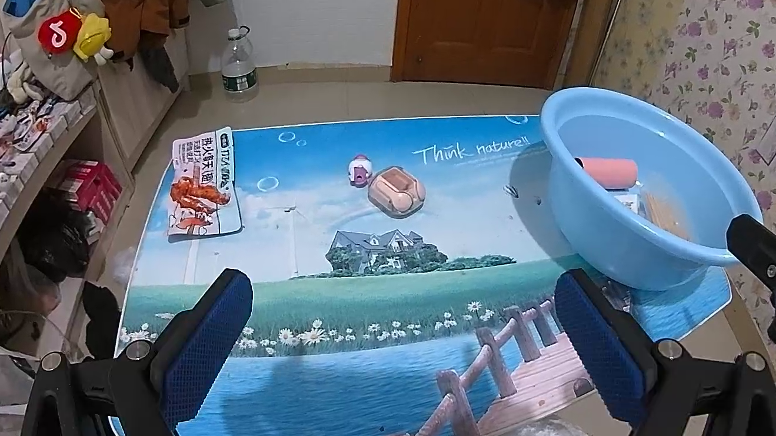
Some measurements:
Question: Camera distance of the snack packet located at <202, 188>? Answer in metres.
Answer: 0.308 metres from the camera.

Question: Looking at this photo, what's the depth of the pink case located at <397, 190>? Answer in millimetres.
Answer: Approximately 305 millimetres.

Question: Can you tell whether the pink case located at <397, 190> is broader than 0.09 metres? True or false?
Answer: False

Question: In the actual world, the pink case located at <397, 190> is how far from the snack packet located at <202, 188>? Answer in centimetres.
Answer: Straight line: 18.7 centimetres.

